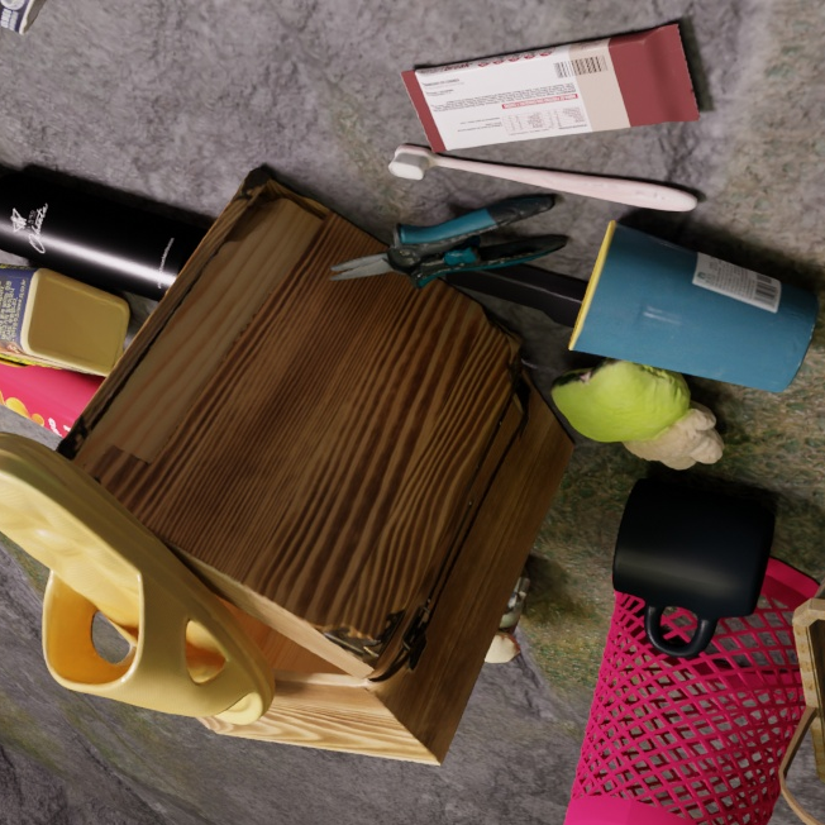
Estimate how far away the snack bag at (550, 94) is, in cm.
62.7
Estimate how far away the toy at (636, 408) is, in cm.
77.0
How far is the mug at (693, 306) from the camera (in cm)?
66.5
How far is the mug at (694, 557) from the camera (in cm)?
82.7
